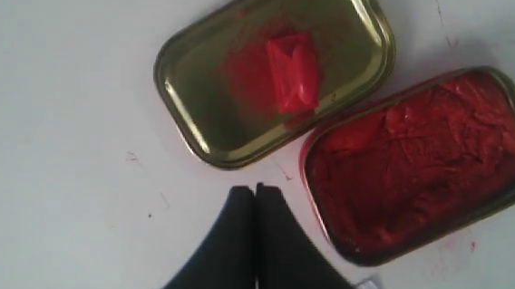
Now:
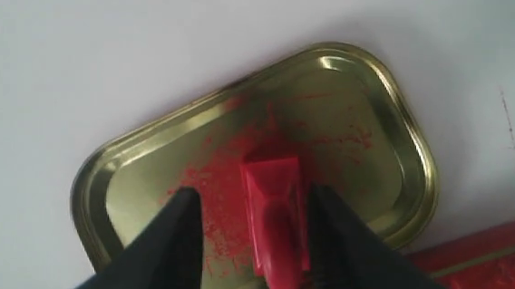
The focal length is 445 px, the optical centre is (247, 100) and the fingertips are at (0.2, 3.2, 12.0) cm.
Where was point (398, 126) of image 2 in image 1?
[368, 14]
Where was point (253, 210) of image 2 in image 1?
[280, 69]
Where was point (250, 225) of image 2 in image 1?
[277, 81]
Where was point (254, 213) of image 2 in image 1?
[280, 71]
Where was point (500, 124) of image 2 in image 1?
[433, 9]
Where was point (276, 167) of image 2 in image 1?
[294, 40]
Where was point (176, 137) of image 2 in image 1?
[220, 29]
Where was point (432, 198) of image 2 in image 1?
[392, 59]
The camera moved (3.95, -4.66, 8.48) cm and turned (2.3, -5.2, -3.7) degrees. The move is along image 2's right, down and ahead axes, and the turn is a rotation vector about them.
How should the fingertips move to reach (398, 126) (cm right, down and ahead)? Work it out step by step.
Same point in image 1: (368, 14)
Lens distortion: small
With the camera's turn undone = (368, 14) rotated by (-2.3, 5.2, 3.7) degrees = (417, 40)
Parallax in y = 40 - 126 = -86 px
Pixels from centre = 40 - 100 = -60 px
Depth = (focal length * move down - pixels from centre * move ahead) / parallax = (445 * (-4.66) - (-60) * 8.48) / (-86) = (-2073.7 - (-508.8)) / (-86) = -1564.9 / (-86) = 18.2 cm
Right of the camera = (x - centre x) * depth / focal length = (398 - 247) * 18.2 / 445 = 6.2 cm
Down from the camera = (y - centre y) * depth / focal length = (126 - 100) * 18.2 / 445 = 1.1 cm
From the fingertips = (right, down, depth) - fingertips = (6.2, 1.1, 18.2) - (0.2, 3.2, 12.0) = (6.0, -2.1, 6.2) cm
Would closing now pinch that exact spot? no
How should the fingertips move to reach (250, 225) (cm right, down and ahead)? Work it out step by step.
Same point in image 1: (277, 81)
Lens distortion: small
With the camera's turn undone = (277, 81) rotated by (-2.3, 5.2, 3.7) degrees = (318, 102)
Parallax in y = 102 - 225 = -123 px
Pixels from centre = 102 - 100 = 2 px
Depth = (focal length * move down - pixels from centre * move ahead) / parallax = (445 * (-4.66) - 2 * 8.48) / (-123) = (-2073.7 - 16.96) / (-123) = -2090.66 / (-123) = 17.0 cm
Right of the camera = (x - centre x) * depth / focal length = (250 - 247) * 17.0 / 445 = 0.1 cm
Down from the camera = (y - centre y) * depth / focal length = (225 - 100) * 17.0 / 445 = 4.8 cm
From the fingertips = (right, down, depth) - fingertips = (0.1, 4.8, 17.0) - (0.2, 3.2, 12.0) = (-0.1, 1.6, 5.0) cm
Would closing now pinch that exact spot? no
